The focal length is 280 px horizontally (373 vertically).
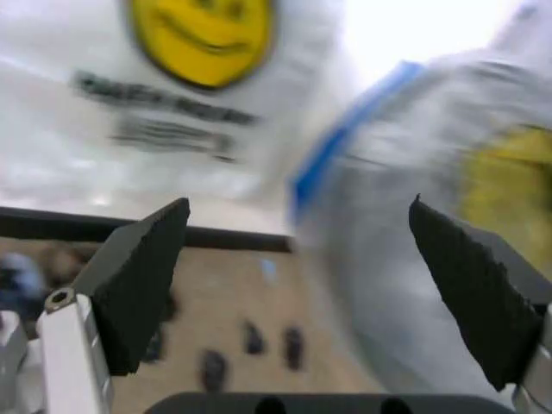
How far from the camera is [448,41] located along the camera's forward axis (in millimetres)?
469

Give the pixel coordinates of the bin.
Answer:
[404, 216]
